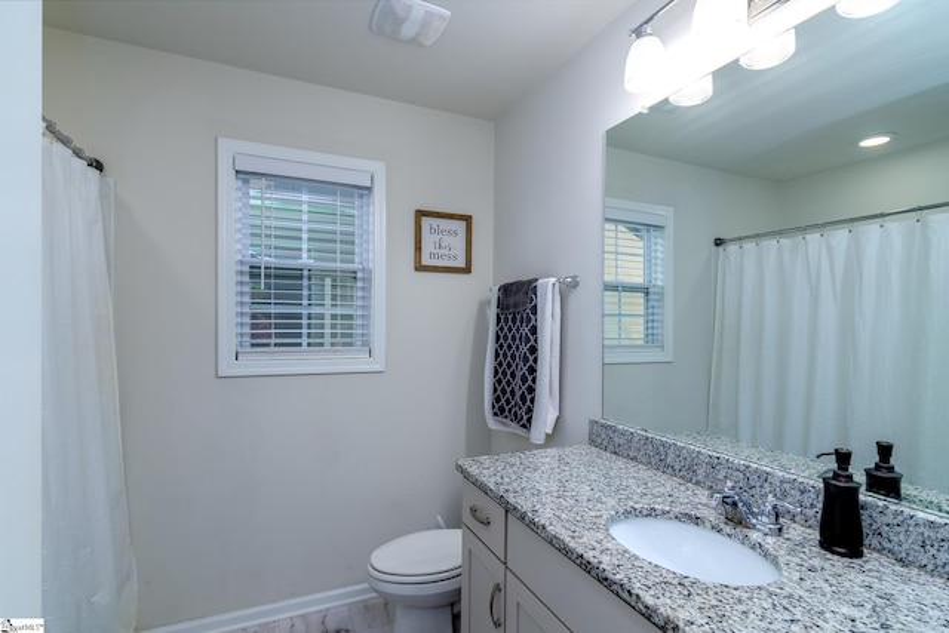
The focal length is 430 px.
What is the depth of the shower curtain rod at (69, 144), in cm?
138.8
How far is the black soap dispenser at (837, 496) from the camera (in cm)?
83.3
